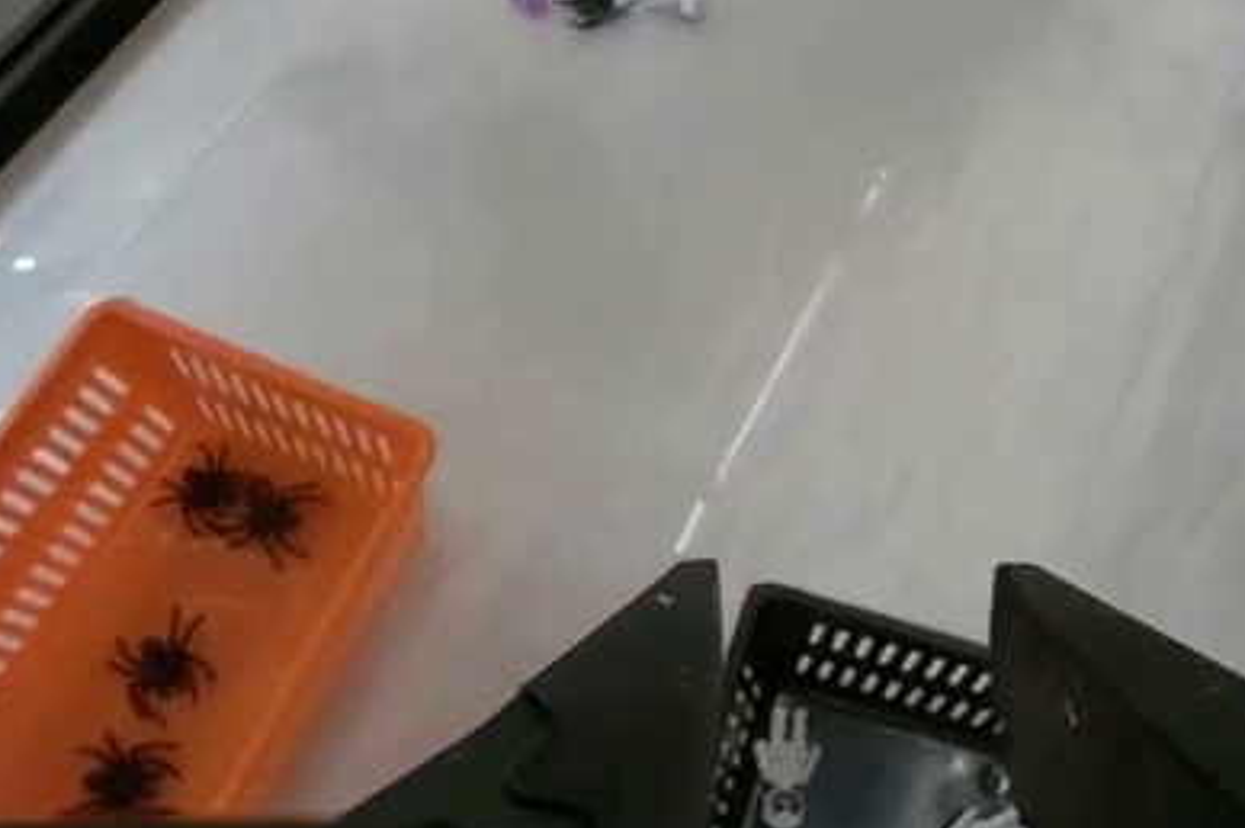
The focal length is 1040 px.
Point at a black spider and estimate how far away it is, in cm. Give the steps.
Location: (126, 775)
Edges: (85, 775), (178, 775)
Span in pixels = 178 - 85 = 93 px
Physical span ≈ 2.6 cm
Depth = focal length · physical span / span in pixels = 1040 · 2.6 / 93 = 29.1 cm
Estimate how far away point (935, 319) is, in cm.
37.8
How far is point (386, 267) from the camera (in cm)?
37.3
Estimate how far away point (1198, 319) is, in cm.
38.5
